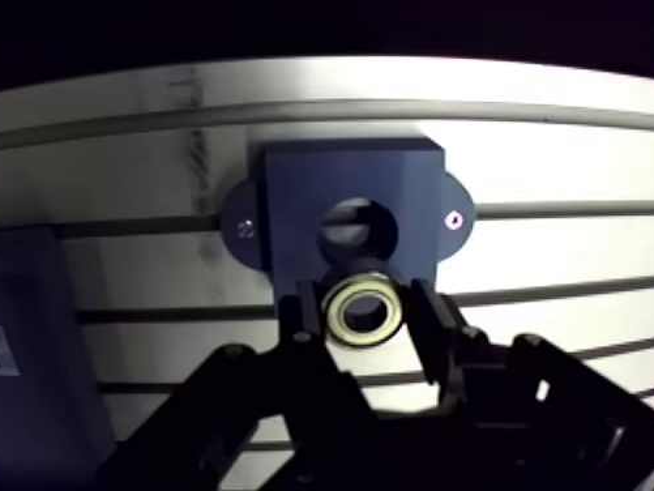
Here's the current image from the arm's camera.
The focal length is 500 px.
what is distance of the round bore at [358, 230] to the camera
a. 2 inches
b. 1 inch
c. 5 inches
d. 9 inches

d. 9 inches

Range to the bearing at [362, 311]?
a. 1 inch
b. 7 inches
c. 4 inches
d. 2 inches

b. 7 inches

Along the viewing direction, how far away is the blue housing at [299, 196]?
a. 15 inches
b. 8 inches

b. 8 inches

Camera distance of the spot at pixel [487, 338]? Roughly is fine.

5 inches

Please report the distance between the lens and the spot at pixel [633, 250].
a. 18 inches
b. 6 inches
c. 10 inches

c. 10 inches

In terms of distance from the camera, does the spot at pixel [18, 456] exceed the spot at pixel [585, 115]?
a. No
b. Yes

b. Yes

